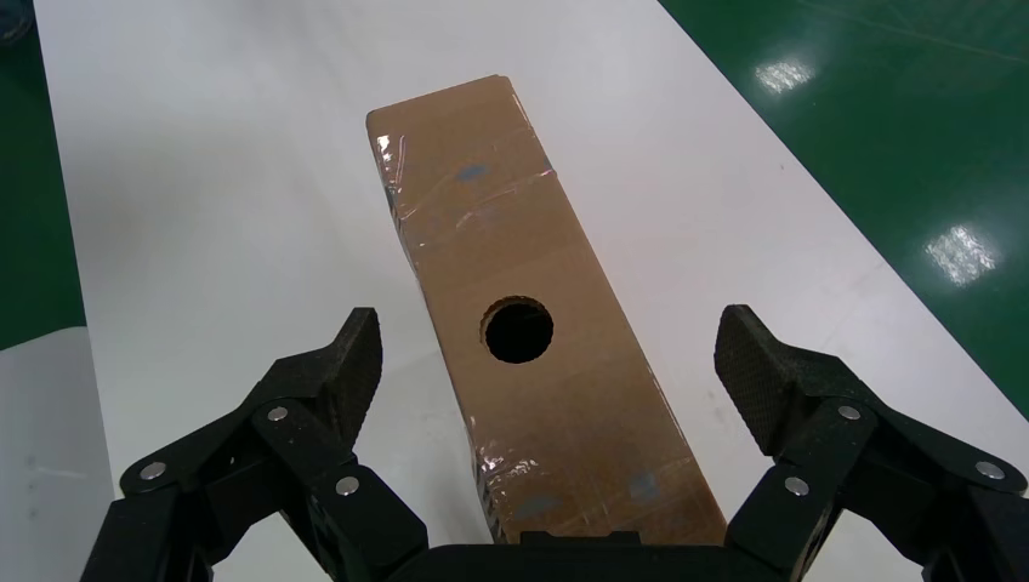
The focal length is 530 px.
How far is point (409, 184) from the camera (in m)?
0.159
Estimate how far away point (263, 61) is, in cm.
46.0
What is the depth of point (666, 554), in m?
0.068
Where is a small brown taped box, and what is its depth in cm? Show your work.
Pixel: (558, 449)
Endpoints: (450, 373), (613, 294)
Span in the image = √((613 - 450)² + (373 - 294)²) = 181 px
Real span ≈ 4.9 cm
Depth = focal length · real span / span in the image = 530 · 4.9 / 181 = 14.3 cm
